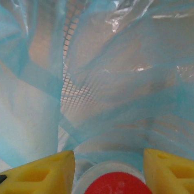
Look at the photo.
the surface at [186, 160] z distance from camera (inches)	3
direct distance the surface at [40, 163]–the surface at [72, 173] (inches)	1
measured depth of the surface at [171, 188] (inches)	2
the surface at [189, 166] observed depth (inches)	3
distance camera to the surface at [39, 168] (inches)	3
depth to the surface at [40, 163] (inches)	3
